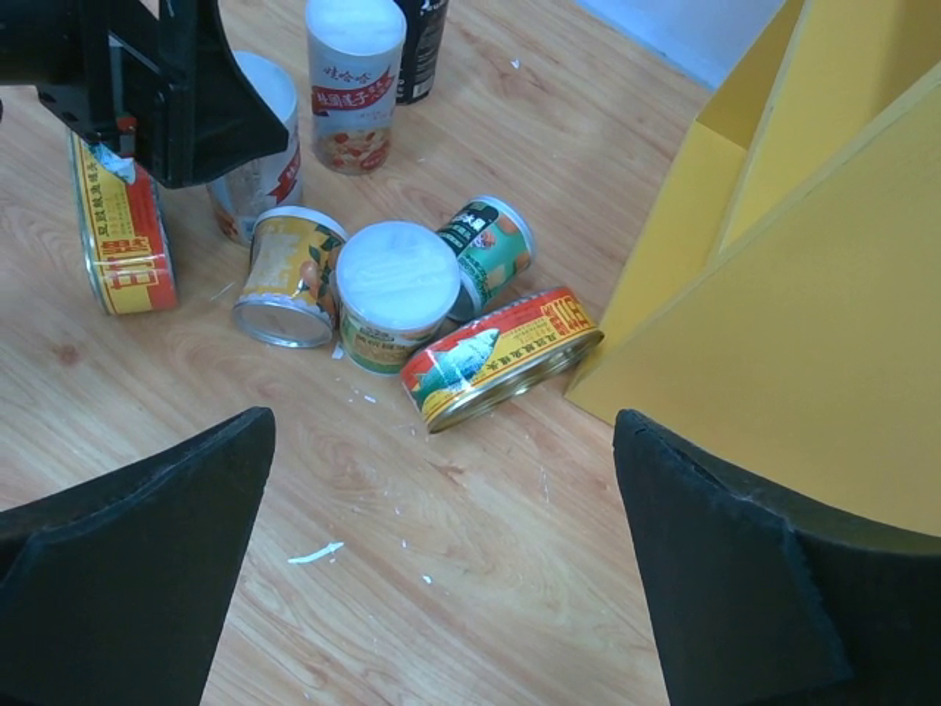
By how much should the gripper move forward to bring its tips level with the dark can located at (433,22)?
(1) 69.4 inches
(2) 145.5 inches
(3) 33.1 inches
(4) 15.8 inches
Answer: 4
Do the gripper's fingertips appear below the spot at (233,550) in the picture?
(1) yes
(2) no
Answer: 2
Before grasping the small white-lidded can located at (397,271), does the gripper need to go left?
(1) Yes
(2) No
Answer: 1
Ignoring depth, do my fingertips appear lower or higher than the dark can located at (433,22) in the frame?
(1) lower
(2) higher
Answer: 1
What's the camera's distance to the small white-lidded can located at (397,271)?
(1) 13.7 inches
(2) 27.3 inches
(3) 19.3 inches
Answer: 1
